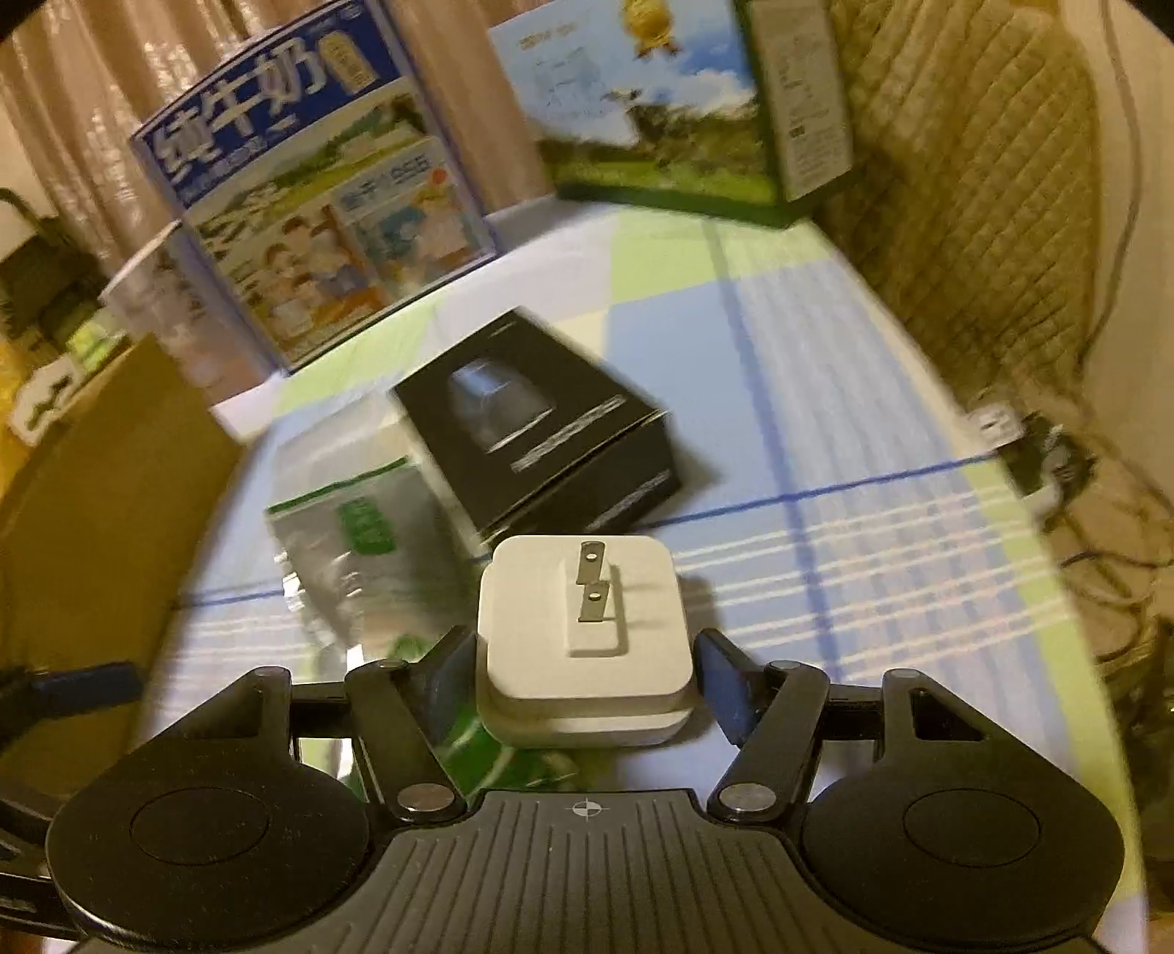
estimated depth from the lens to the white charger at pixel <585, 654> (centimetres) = 12.2
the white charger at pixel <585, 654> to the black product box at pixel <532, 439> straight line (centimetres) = 9.8
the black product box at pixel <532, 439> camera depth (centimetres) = 19.9
